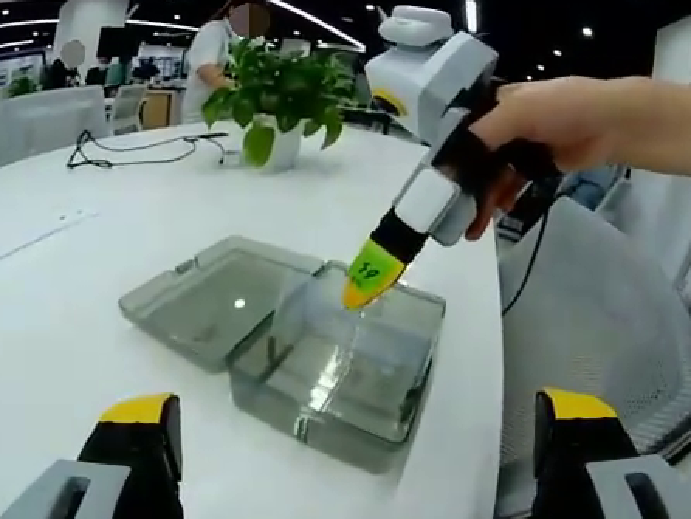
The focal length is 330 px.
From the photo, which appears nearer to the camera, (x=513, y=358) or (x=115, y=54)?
(x=513, y=358)

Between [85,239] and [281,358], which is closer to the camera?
[281,358]

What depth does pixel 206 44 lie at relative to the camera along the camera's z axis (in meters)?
1.197

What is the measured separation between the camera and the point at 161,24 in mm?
3740

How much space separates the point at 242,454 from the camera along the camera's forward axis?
17.0 cm

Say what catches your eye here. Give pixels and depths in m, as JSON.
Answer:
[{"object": "box", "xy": [340, 364], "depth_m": 0.256}]

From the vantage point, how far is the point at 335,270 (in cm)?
30.9

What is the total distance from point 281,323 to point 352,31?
5.795 meters

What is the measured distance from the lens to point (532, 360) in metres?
0.283

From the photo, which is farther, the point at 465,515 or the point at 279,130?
the point at 279,130

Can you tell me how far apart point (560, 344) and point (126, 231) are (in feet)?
1.739

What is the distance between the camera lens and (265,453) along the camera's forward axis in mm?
175

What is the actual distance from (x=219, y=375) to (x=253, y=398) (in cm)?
5.1

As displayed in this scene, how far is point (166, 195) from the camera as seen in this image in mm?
489

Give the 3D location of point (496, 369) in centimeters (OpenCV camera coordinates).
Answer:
(14.5, 10.7, 27.8)

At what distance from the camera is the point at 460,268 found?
1.496ft

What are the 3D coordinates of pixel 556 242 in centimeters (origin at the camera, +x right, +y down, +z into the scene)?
(29.2, -2.3, 38.4)

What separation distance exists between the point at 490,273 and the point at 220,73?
1383 millimetres
